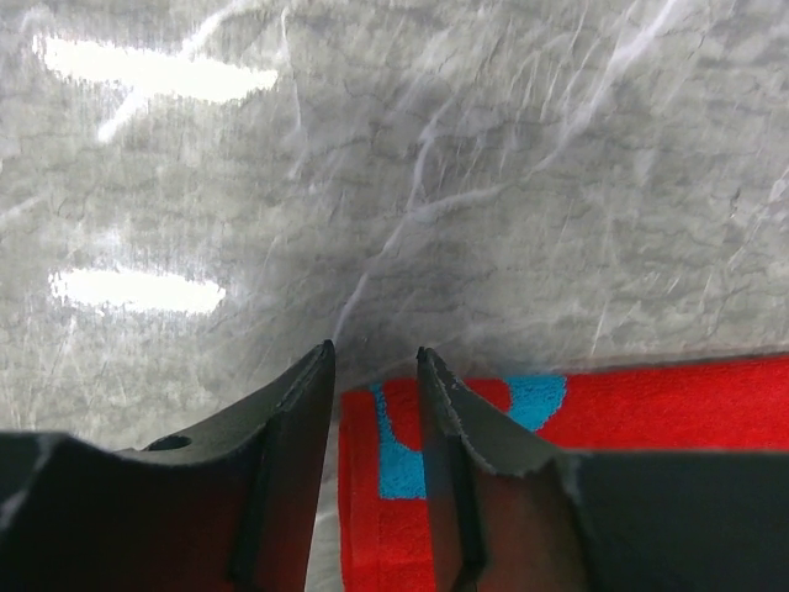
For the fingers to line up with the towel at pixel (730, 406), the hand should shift 5.2in right.
